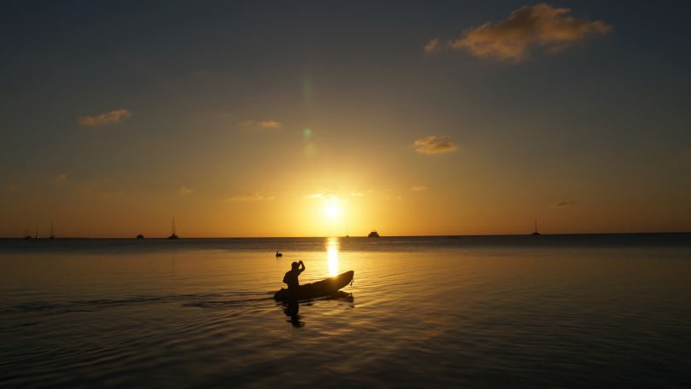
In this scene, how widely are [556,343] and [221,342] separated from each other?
13353mm

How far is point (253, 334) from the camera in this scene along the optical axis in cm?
1918

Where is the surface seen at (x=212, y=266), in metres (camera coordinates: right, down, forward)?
(-19.53, 10.64, 63.19)

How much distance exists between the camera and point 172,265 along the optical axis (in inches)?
2538

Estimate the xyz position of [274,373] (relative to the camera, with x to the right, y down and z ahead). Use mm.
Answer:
(-2226, 5592, 13403)

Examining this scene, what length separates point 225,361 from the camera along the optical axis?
1473cm

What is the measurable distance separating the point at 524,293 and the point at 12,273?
53553mm

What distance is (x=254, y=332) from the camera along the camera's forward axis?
19.6 meters

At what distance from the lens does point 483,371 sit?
45.0ft

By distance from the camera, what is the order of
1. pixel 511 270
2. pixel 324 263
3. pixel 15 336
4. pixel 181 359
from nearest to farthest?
pixel 181 359, pixel 15 336, pixel 511 270, pixel 324 263

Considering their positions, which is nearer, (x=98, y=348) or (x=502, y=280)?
(x=98, y=348)

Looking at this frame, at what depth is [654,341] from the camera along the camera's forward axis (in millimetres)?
17948

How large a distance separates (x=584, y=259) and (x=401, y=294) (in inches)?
1919

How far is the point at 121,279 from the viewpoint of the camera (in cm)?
4339

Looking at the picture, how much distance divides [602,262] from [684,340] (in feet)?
165

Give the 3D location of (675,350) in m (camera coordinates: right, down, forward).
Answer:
(12.13, 5.78, 16.57)

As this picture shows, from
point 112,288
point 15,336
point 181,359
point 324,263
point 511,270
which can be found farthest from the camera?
point 324,263

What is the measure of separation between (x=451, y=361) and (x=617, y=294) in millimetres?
22845

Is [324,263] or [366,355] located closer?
[366,355]

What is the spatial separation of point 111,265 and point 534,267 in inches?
2279

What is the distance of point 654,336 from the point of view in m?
18.8

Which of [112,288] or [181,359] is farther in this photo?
[112,288]

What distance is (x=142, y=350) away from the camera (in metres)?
16.1
